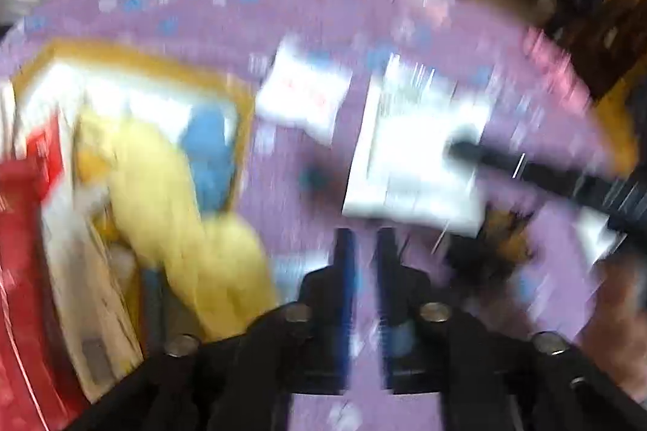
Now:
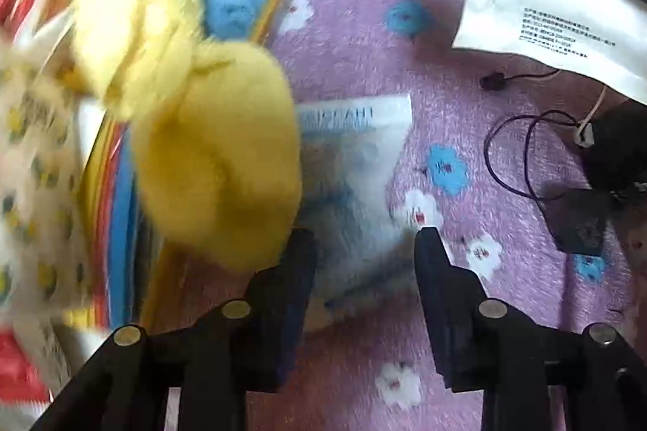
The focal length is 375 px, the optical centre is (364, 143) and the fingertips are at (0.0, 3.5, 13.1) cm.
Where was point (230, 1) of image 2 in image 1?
[205, 185]
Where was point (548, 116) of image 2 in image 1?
[412, 241]
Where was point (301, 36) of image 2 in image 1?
[242, 204]
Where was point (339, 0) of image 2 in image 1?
[264, 172]
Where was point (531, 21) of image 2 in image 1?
[392, 187]
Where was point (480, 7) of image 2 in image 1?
[358, 182]
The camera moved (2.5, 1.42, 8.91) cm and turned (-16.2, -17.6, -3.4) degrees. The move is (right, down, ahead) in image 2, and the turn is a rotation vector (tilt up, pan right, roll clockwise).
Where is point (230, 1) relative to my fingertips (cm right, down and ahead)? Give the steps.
Match in image 1: (205, 185)
Lens distortion: noticeable, but triangulation still works here
Without the rotation = (205, 185) rotated by (16.2, 17.6, 3.4) degrees = (329, 73)
Parallax in x = 329 - 230 = 99 px
Pixels from centre = 329 - 364 = -35 px
Depth = (focal length × move right - pixels from centre × move ahead) / parallax = (375 × 2.5 - (-35) × 8.91) / 99 = (937.5 - (-311.85)) / 99 = 1249.35 / 99 = 12.6 cm
Right of the camera ≈ -5.0 cm
Down from the camera ≈ -5.3 cm
Offset = (right, down, depth) - fingertips = (-5.0, -5.3, 12.6) - (0.0, 3.5, 13.1) = (-5.0, -8.8, -0.5) cm
If I closed now, would that point be between the fingertips? no
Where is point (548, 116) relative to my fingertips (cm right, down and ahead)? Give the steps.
Match in image 1: (412, 241)
Lens distortion: too large to triangulate
Estimated depth ≈ 18.5 cm
Right of the camera ≈ 9.9 cm
Down from the camera ≈ -1.5 cm
Offset = (right, down, depth) - fingertips = (9.9, -1.5, 18.5) - (0.0, 3.5, 13.1) = (9.9, -5.0, 5.4) cm
If I closed now, would that point be between the fingertips? no
